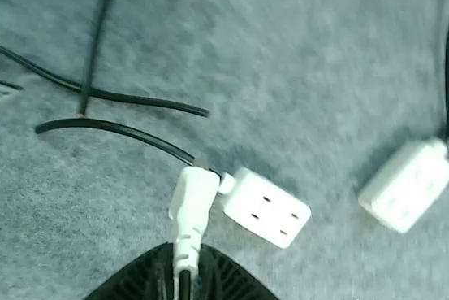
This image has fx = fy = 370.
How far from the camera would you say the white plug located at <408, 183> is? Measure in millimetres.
Roughly 209 mm.
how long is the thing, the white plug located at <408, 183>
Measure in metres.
Roughly 0.060 m.
